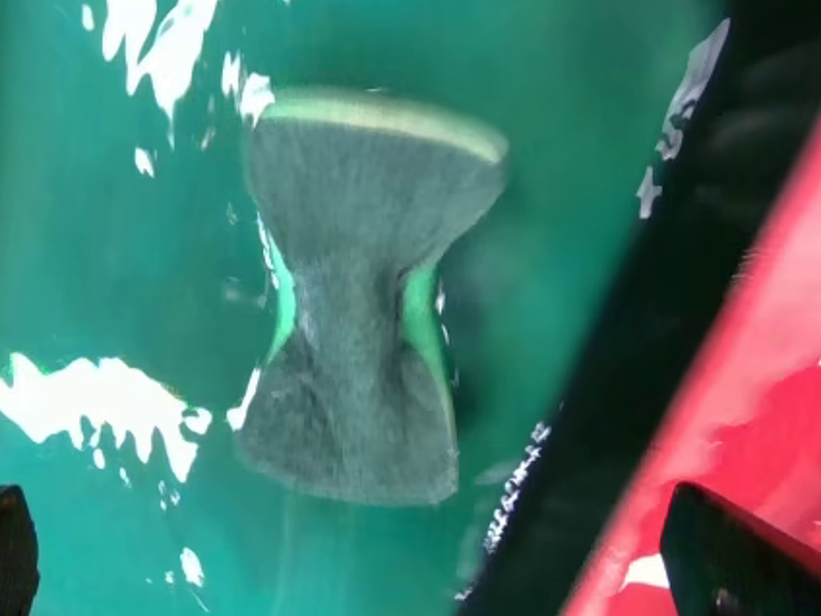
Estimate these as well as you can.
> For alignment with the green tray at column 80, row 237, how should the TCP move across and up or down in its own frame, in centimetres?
Left 6.9 cm, up 1.4 cm.
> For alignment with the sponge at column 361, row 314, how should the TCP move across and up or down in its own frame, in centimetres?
Right 0.3 cm, up 1.1 cm.
